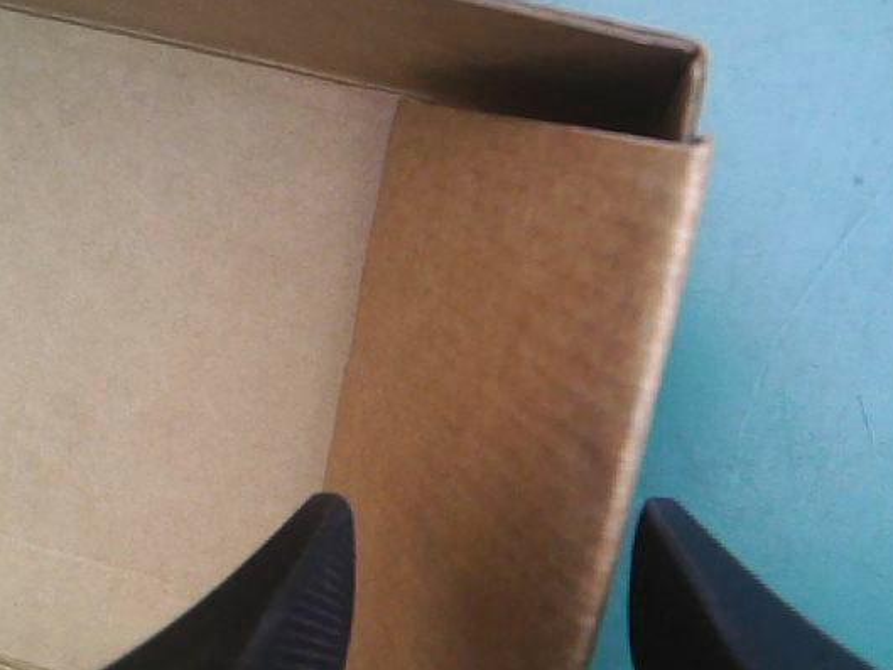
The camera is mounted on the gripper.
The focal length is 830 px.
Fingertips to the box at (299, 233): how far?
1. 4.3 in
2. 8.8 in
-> 1
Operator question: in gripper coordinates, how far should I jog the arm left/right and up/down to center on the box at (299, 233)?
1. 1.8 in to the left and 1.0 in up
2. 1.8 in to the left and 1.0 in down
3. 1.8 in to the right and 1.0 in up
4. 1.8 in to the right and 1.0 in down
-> 1
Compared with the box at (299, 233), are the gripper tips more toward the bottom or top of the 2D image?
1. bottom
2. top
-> 1
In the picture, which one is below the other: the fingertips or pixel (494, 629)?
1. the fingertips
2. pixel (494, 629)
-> 2
